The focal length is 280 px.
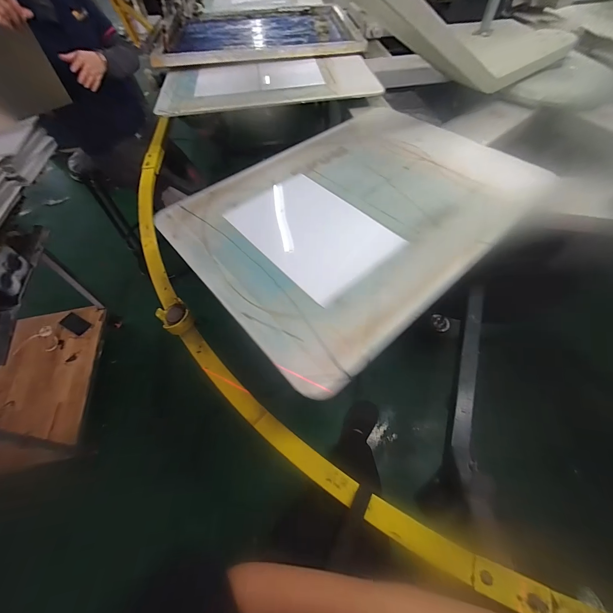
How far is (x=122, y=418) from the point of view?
1.28 metres

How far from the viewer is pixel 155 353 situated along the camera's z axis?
1.40 meters

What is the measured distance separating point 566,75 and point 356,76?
66.3 cm

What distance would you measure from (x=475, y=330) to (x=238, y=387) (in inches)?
29.60

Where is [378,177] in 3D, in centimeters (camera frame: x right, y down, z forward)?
(18.5, -33.2, 72.5)

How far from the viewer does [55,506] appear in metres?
1.09

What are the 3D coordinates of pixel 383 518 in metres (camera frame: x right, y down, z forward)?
(0.124, 0.341, 0.454)

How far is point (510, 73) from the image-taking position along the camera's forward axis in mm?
780

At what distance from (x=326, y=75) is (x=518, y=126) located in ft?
2.30

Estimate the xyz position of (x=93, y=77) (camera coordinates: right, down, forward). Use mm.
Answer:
(-627, -673, 831)

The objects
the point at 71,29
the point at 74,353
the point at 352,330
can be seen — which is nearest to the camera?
the point at 352,330

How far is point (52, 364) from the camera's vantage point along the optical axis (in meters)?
1.29

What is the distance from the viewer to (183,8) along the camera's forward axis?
1.20 metres

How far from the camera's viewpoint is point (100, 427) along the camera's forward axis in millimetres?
1216

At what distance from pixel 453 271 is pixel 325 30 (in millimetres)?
1521

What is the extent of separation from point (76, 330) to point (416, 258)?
1589 millimetres

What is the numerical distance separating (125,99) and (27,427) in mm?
1335

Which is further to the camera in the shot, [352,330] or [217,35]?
[217,35]

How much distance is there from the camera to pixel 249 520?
108.0cm

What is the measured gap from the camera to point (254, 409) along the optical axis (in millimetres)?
573

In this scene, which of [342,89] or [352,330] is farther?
[342,89]

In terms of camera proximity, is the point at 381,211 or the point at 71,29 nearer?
the point at 381,211

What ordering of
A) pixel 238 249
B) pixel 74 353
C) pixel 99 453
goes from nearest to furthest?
1. pixel 238 249
2. pixel 99 453
3. pixel 74 353
